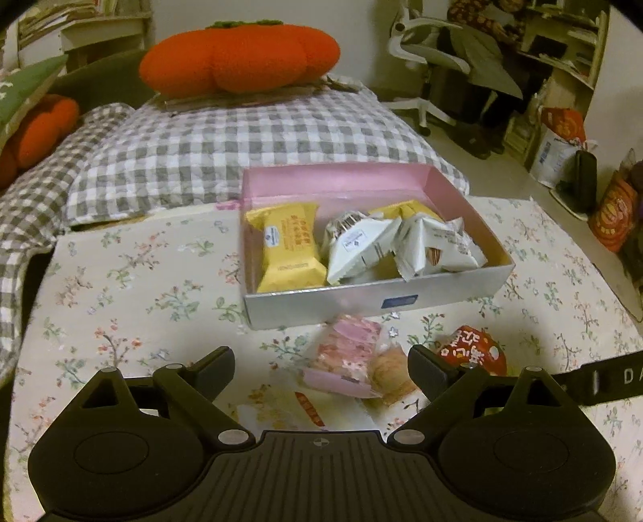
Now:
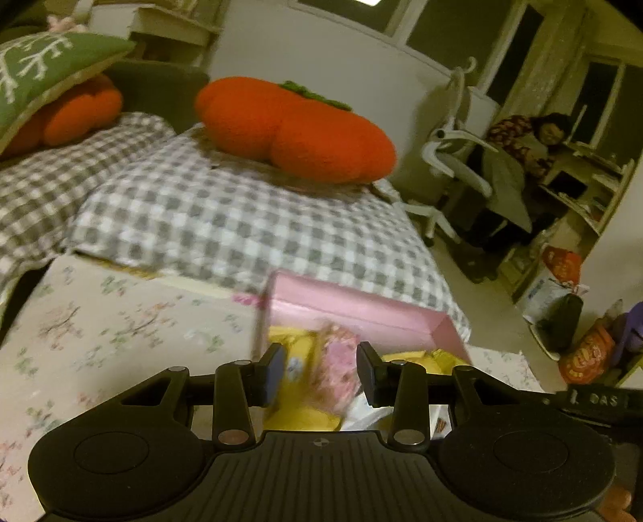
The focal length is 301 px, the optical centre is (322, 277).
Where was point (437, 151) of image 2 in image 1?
[402, 43]
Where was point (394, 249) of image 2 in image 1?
[359, 121]
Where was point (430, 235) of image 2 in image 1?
[424, 124]
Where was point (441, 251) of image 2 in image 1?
[440, 138]
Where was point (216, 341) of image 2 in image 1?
[207, 245]
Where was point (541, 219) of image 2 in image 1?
[530, 84]
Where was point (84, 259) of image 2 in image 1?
[82, 231]
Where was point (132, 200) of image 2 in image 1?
[107, 166]
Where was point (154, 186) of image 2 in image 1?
[123, 148]
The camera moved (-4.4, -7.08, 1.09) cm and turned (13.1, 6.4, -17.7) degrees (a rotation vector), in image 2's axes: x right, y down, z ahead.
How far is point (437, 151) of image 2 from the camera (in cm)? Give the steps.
In image 1: (402, 43)
Lens distortion: too large to triangulate
Depth by eye ≈ 148.3 cm
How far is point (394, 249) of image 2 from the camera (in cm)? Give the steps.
In image 1: (359, 121)
Lens distortion: too large to triangulate
Depth by eye ≈ 42.5 cm
